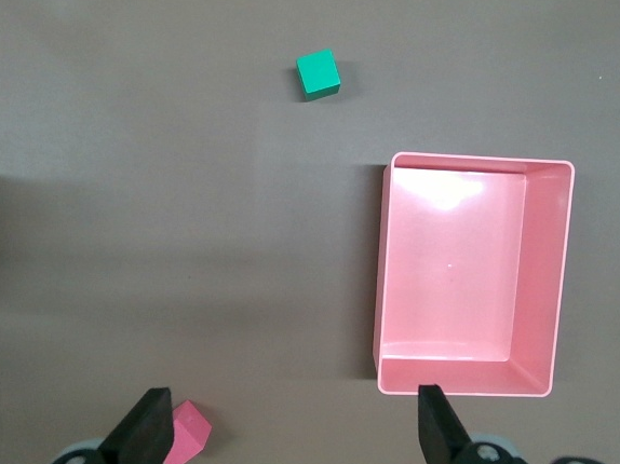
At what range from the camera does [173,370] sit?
65.0cm

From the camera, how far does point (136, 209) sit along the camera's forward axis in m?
0.628

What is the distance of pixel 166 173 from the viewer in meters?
0.624

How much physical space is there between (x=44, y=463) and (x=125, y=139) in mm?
527

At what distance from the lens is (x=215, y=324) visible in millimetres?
644

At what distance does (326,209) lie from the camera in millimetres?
628

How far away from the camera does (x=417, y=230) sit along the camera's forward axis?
63.0cm

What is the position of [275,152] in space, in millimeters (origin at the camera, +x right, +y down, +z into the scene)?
(-50, -117, 621)

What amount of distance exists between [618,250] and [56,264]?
863mm

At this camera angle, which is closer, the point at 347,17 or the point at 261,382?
the point at 347,17

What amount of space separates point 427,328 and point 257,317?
0.264 meters

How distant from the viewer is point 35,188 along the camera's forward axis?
0.626m

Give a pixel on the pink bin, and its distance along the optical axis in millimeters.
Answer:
(547, 282), 572 millimeters

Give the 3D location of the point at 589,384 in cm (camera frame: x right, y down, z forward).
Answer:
(45.2, 24.8, 65.1)

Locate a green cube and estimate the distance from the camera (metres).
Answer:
[319, 74], 0.565 metres

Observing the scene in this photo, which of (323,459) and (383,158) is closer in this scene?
(383,158)

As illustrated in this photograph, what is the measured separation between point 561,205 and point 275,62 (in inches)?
17.57

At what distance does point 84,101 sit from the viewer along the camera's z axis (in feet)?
2.017
